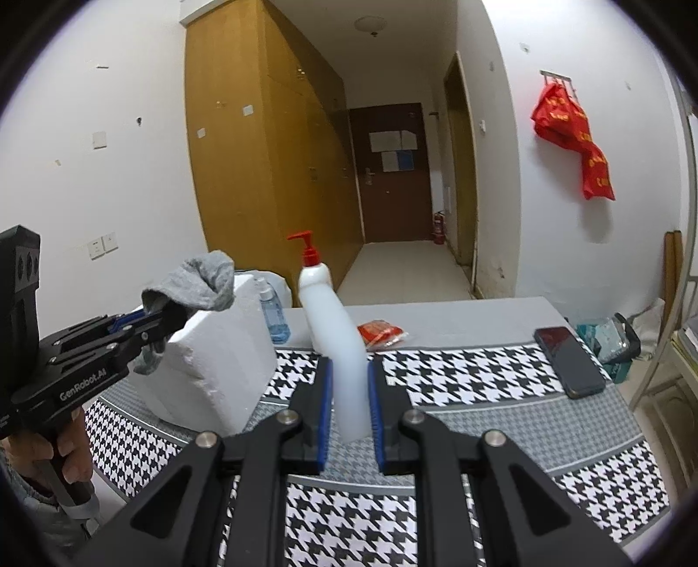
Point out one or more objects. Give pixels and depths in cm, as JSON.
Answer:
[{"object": "houndstooth tablecloth", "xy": [480, 384], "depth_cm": 32.5}, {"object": "white pump bottle", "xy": [345, 362], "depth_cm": 11.4}, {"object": "black phone", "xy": [569, 367], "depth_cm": 28.7}, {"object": "red packet", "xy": [380, 334], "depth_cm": 42.9}, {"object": "small blue bottle", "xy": [273, 314], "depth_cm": 47.5}]

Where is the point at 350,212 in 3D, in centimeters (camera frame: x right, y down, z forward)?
(1.8, -106.0, 324.1)

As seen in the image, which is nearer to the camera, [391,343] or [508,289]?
[391,343]

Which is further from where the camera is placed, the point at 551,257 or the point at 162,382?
the point at 551,257

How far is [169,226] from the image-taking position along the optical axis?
125.4 cm

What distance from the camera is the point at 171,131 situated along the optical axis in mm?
1130

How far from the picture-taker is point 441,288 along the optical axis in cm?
231.5

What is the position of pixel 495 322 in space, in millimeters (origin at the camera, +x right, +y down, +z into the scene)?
(274, 49, 448)

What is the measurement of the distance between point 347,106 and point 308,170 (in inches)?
87.17

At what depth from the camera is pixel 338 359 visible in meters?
0.12

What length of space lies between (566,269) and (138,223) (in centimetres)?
228.7

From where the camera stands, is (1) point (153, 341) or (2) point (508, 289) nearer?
(1) point (153, 341)

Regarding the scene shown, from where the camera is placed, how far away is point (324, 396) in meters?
0.09

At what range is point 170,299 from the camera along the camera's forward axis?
0.523 feet

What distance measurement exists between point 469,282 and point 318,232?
4.768ft

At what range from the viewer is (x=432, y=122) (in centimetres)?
300.7

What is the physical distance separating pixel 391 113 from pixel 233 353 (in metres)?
3.90

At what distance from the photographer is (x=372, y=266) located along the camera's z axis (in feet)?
9.98
